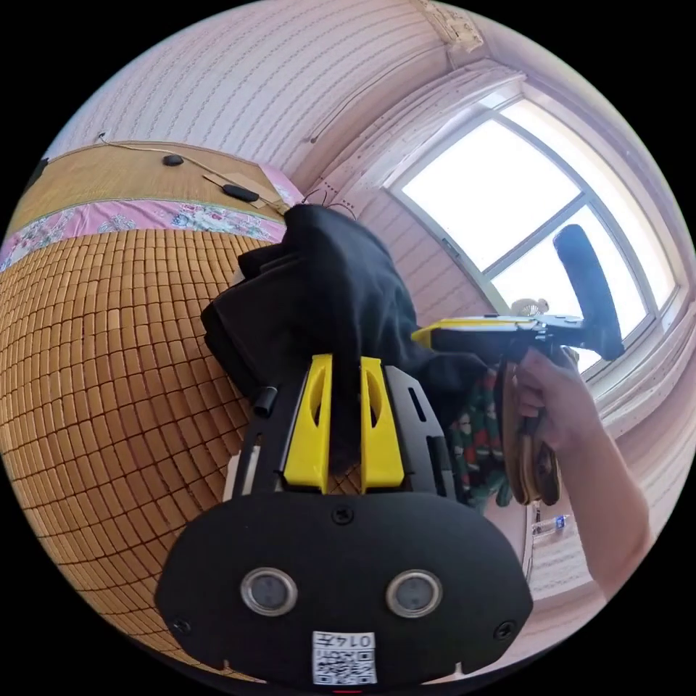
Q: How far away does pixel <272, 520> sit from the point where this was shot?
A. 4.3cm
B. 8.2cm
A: A. 4.3cm
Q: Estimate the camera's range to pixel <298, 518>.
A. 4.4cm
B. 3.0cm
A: A. 4.4cm
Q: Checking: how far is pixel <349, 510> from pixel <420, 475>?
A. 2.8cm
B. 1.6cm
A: A. 2.8cm
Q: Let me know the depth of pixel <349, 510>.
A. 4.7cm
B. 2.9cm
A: A. 4.7cm
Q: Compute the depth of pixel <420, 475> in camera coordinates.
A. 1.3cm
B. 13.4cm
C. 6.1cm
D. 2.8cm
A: C. 6.1cm
